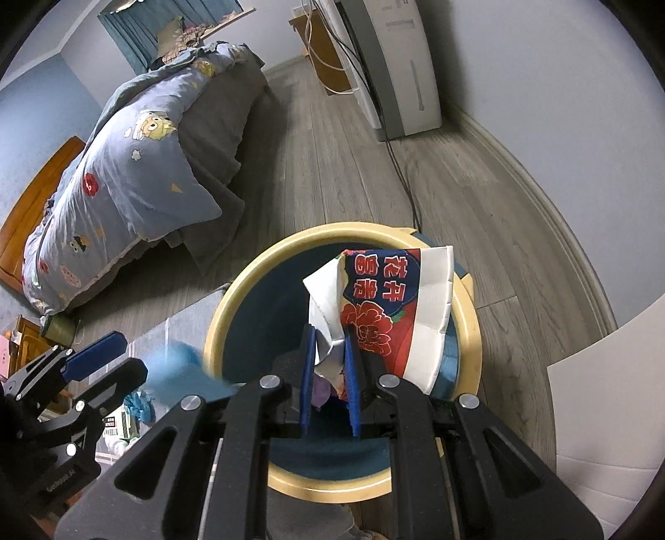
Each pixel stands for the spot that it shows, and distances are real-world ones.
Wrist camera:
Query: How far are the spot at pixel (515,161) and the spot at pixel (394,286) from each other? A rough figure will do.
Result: ~58 cm.
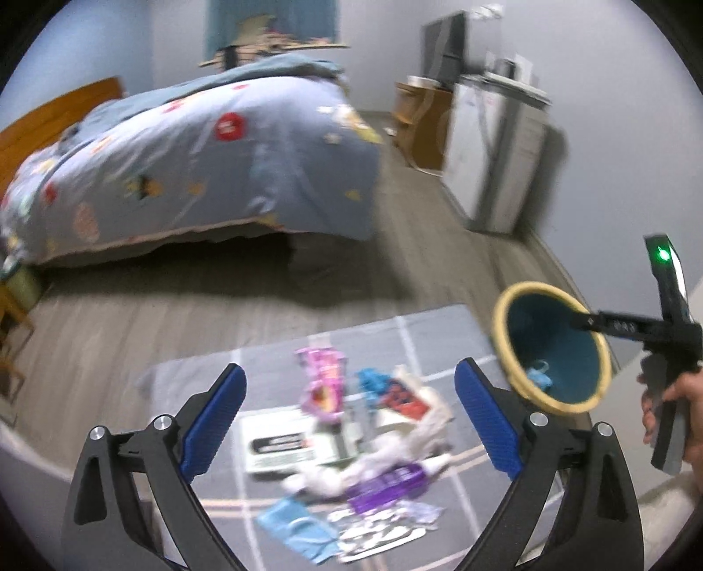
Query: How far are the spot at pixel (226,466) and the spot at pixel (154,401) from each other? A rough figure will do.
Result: ~15 cm.
